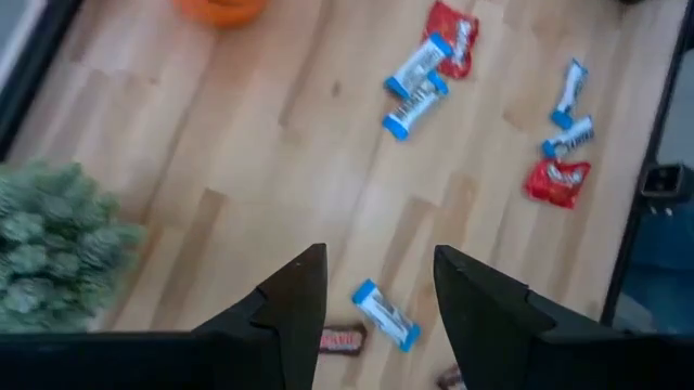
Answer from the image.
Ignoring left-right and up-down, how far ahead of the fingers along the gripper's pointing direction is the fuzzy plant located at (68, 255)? 125 millimeters
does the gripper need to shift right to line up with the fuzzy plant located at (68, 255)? no
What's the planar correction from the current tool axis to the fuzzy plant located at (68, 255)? left 214 millimeters and down 69 millimeters
